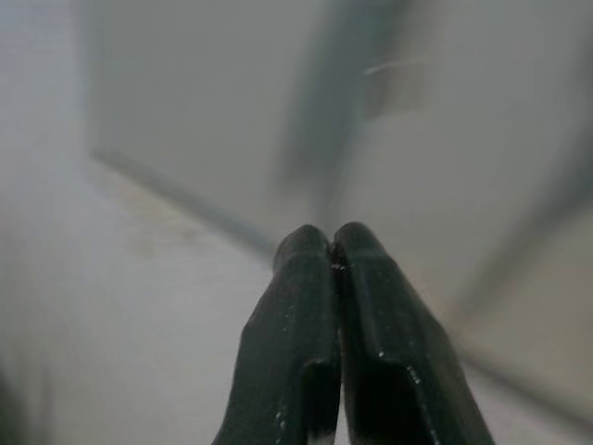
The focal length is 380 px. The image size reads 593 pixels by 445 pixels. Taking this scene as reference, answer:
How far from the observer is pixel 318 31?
150 mm

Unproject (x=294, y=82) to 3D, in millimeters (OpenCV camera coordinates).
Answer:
(-1, -60, 166)

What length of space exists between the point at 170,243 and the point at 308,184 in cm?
13.9

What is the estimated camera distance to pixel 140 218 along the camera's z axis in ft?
0.947

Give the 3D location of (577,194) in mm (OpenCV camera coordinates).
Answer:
(85, -7, 114)

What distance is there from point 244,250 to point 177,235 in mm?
67

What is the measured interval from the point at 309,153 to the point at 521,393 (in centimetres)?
12.8

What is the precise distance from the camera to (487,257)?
13.5 cm

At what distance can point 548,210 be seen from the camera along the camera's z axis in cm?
11.9

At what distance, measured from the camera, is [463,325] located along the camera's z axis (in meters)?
0.148

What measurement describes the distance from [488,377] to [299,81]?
14.5cm

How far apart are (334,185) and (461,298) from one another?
0.069m

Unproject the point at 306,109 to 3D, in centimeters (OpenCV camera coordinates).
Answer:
(0.4, -4.8, 16.6)

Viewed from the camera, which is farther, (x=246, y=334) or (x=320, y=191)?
(x=320, y=191)

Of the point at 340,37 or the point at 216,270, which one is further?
the point at 216,270

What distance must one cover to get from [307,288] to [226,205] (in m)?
0.161

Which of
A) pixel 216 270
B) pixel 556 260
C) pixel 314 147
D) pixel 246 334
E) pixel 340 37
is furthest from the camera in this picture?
pixel 216 270

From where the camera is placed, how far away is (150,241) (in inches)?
11.30

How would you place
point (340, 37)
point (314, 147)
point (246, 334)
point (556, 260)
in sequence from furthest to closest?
point (314, 147)
point (340, 37)
point (556, 260)
point (246, 334)

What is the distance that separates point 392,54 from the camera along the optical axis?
132 millimetres

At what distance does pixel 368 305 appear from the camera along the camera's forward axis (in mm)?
65

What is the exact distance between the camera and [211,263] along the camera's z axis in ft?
0.804

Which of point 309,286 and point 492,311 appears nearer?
point 309,286
